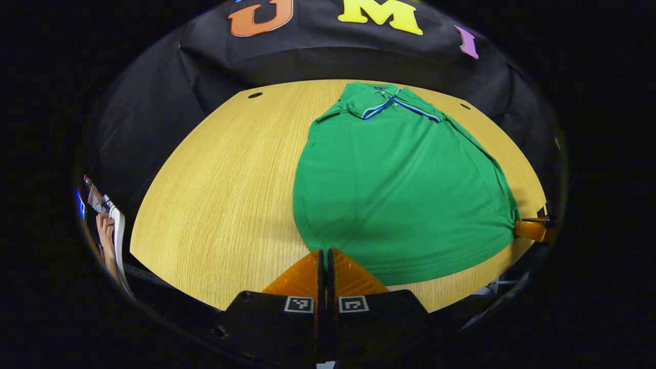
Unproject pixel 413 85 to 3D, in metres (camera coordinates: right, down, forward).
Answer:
(0.358, -0.479, 0.484)

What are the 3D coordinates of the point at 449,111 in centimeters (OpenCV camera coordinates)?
(37.2, -26.2, 34.0)

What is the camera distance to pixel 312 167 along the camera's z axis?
0.674 ft

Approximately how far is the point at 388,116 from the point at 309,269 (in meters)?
0.32

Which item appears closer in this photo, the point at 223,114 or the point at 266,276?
the point at 266,276

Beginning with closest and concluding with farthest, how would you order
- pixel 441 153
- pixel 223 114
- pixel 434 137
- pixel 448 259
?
pixel 448 259 → pixel 441 153 → pixel 434 137 → pixel 223 114

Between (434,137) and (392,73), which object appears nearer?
(434,137)

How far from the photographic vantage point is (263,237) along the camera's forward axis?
15.5 cm

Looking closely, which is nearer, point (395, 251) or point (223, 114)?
point (395, 251)

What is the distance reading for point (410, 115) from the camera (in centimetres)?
28.9

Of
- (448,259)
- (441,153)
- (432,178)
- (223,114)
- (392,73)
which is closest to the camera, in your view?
(448,259)

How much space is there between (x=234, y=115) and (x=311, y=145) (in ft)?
0.97

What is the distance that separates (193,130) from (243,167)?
33.6 centimetres

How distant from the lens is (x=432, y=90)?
0.48 metres

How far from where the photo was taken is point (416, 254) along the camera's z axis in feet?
0.43

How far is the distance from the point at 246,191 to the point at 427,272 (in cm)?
23.4

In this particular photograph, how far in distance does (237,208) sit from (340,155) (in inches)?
6.07

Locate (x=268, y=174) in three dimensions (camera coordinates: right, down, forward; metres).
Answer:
(-0.078, -0.020, 0.208)

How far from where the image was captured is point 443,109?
1.123ft

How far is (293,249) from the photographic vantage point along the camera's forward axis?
0.482 ft

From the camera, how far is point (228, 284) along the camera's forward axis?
0.391 ft

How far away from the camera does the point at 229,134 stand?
0.944 feet

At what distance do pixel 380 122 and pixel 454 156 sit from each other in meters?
0.15
